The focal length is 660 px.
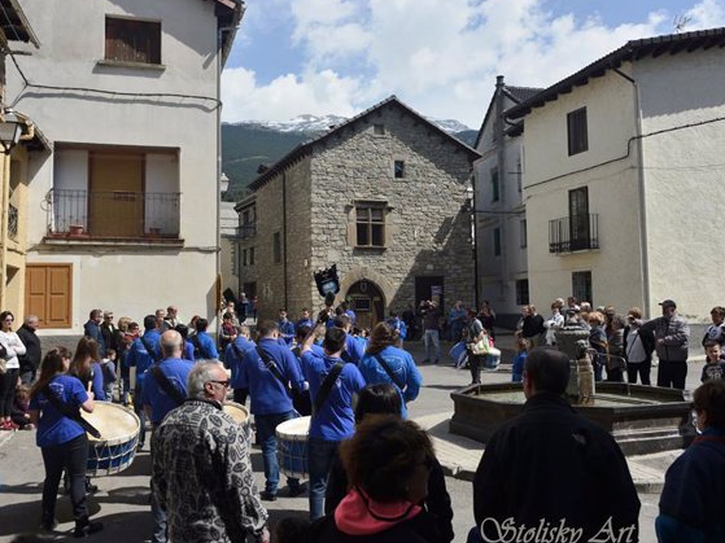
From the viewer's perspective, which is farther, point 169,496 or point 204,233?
point 204,233

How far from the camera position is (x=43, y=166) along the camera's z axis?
15.1 metres

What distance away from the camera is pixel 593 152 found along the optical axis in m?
21.5

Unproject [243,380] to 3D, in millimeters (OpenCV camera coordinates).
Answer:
(-1434, 1307, 7890)

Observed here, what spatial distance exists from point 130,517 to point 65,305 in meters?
10.3

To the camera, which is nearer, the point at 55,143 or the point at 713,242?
the point at 55,143

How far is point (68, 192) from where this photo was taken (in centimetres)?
1553

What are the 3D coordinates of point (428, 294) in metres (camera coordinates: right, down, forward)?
(2.87, 1.01, 28.82)

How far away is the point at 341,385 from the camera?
522 cm

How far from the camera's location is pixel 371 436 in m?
2.36

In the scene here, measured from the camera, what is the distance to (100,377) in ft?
24.8

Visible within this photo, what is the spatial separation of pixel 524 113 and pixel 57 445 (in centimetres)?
2284

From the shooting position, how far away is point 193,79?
631 inches

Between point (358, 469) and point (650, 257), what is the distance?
63.0 feet

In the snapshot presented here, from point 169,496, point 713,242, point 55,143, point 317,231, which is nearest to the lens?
point 169,496

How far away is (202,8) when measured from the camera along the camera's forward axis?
52.9 feet

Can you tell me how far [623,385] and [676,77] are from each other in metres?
13.6

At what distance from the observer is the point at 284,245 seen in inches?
1194

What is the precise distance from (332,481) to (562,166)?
849 inches

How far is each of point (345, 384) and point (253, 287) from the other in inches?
1244

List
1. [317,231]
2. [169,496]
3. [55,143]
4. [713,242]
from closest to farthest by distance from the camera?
[169,496] < [55,143] < [713,242] < [317,231]

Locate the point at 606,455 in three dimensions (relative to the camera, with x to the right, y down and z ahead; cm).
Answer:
(101, 77, 279)

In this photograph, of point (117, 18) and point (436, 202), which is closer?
point (117, 18)
